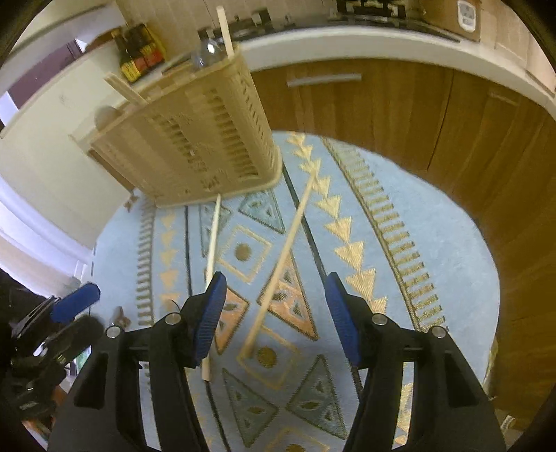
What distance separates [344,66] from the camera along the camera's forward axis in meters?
0.30

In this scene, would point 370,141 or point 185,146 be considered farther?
point 370,141

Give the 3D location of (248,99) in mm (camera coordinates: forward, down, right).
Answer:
(154, -105, -24)

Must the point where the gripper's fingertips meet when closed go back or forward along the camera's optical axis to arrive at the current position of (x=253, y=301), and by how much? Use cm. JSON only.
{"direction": "forward", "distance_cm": 5.5}

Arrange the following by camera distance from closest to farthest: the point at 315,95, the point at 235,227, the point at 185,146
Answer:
the point at 185,146 < the point at 235,227 < the point at 315,95

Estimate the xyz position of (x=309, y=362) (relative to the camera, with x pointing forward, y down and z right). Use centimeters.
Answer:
(14.8, 11.0, 2.7)

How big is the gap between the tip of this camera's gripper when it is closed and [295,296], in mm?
55

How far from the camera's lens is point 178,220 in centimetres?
25.5

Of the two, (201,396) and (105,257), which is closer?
(201,396)

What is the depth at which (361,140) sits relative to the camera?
0.46 meters

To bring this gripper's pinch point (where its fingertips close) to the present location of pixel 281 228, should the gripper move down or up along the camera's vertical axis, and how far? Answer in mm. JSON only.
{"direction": "up", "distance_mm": 34}

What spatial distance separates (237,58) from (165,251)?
8.77 inches

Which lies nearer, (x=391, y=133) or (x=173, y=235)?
(x=173, y=235)

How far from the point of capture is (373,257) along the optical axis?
17.3cm

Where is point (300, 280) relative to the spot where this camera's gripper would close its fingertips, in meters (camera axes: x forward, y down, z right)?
(0.053, 0.010, 0.020)

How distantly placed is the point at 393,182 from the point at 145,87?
29.6cm

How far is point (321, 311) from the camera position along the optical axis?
16.5 centimetres

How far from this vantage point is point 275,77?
33.2 cm

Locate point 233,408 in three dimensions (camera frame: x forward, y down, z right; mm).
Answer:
(138, 164, -39)

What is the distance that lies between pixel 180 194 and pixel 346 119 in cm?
37.4

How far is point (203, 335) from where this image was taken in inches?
2.92

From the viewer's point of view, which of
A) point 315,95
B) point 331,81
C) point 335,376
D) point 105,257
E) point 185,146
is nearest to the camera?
point 335,376

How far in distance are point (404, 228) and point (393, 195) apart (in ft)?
0.12

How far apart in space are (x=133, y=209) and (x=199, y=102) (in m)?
0.25

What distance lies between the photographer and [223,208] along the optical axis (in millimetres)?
243

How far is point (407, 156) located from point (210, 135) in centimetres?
52.7

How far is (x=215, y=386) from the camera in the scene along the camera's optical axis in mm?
152
